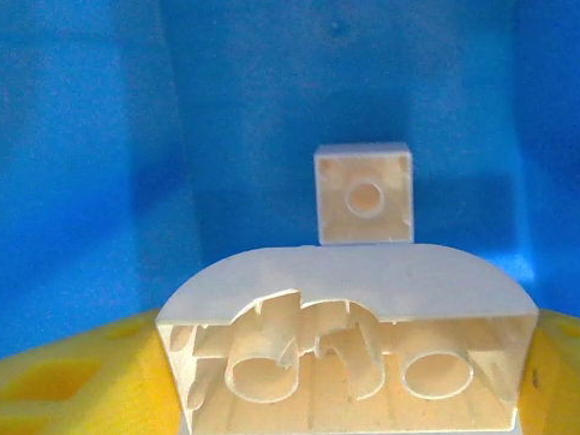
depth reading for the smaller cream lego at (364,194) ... 15.6 cm
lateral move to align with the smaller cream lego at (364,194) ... right 0.6 cm
